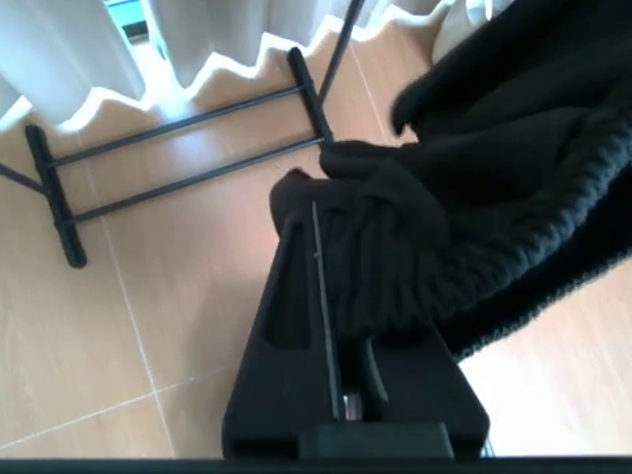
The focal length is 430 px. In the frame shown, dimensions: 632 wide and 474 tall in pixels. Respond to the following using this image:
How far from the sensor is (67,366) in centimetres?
106.4

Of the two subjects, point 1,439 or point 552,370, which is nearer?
point 1,439

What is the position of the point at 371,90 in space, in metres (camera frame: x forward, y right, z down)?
(1.289, 0.163, -0.436)

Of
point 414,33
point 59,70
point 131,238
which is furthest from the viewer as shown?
point 414,33

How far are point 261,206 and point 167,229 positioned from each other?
0.26 metres

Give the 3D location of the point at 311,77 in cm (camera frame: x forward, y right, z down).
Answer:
(126.1, -1.6, -46.8)

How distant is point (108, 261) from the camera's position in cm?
111.3

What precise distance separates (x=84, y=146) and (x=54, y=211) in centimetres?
19.4

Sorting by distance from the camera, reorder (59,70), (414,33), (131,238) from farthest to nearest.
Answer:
(414,33)
(131,238)
(59,70)

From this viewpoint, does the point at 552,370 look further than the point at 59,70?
Yes

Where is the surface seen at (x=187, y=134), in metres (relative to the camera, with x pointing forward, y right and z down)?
(1.187, -0.359, -0.285)

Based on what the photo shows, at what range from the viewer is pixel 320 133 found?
4.024ft

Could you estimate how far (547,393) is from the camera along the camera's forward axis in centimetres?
126.0

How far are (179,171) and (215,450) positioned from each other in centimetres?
74.5

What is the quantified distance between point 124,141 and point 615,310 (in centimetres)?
150.3

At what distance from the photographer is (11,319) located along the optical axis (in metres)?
1.06

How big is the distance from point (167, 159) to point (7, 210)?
0.43m

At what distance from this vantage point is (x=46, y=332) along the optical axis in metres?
1.07

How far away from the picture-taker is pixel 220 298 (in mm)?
1146

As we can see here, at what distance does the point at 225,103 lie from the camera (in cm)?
121.6

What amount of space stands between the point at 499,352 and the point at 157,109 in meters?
1.19

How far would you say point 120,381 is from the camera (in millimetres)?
1080
